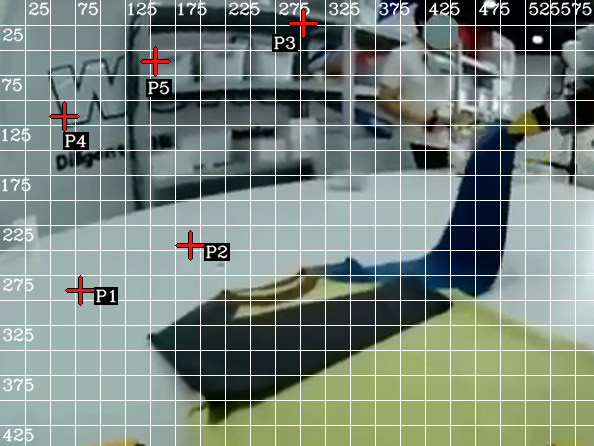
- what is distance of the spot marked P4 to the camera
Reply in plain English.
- 209 centimetres or so.
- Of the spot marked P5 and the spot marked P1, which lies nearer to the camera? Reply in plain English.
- The spot marked P1 sits closer.
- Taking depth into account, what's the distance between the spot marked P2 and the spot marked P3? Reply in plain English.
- Around 249 centimetres, point to point.
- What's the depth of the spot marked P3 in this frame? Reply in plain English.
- The spot marked P3 sits about 256 centimetres away.
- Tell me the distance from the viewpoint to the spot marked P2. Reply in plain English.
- I'd estimate 67 centimetres.
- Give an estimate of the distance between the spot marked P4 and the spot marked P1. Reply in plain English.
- 223 centimetres
